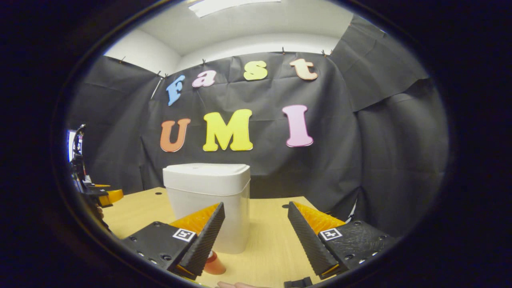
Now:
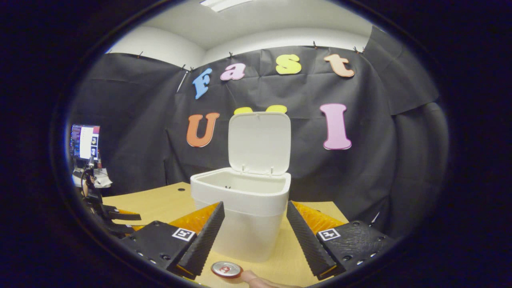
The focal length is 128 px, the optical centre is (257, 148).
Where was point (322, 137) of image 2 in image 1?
[284, 136]
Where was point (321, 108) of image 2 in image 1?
[283, 110]
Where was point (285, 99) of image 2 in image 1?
[251, 103]
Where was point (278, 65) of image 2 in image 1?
[246, 71]
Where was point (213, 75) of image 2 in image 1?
[185, 82]
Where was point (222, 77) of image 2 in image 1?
[194, 83]
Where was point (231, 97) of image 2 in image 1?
[201, 103]
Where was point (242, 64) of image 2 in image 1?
[213, 71]
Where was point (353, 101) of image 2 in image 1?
[314, 101]
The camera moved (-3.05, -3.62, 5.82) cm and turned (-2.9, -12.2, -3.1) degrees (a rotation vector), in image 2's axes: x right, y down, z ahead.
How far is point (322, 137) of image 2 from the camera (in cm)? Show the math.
Same point in image 1: (284, 136)
Lens distortion: too large to triangulate
Depth by eye ~ 64.0 cm
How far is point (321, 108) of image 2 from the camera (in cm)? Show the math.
Same point in image 1: (283, 110)
Lens distortion: too large to triangulate
Depth by eye ~ 64.8 cm
